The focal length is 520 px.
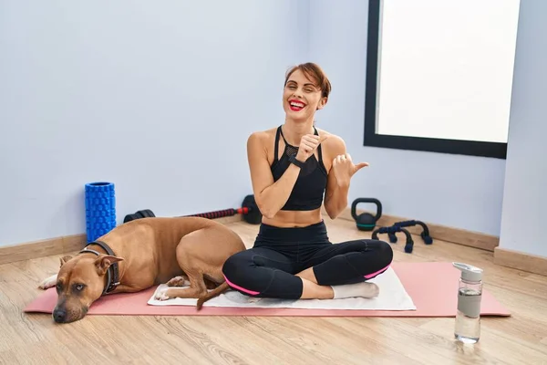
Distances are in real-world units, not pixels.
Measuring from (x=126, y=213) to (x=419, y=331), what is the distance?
72.6 inches

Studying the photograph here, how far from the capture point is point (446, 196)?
121 inches

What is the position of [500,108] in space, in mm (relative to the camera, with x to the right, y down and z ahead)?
(1242, -406, 2834)

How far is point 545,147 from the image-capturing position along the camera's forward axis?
2432mm

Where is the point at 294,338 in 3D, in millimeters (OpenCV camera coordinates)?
(73, 533, 1769)

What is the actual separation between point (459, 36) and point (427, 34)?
0.75 feet

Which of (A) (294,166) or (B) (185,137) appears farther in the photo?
(B) (185,137)

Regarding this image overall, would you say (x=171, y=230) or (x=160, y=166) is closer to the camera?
(x=171, y=230)

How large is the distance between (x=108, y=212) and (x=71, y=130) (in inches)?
18.7

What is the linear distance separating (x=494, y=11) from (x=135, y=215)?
88.7 inches

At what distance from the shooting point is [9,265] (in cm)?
259

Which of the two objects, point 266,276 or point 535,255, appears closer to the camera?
point 266,276

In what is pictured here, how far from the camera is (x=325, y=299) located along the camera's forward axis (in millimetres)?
2074

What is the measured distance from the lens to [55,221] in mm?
2773

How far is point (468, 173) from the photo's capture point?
296 centimetres

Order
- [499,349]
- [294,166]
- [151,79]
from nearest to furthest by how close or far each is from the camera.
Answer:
[499,349] → [294,166] → [151,79]

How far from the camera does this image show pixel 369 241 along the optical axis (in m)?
2.10

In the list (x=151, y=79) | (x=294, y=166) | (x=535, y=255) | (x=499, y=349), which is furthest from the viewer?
(x=151, y=79)

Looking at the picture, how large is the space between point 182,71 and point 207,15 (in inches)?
15.4

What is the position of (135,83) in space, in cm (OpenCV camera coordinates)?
(-79, -56, 296)

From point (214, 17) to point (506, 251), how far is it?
2.17 meters

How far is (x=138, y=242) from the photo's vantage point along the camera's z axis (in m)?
2.17

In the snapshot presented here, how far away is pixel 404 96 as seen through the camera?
3330 millimetres
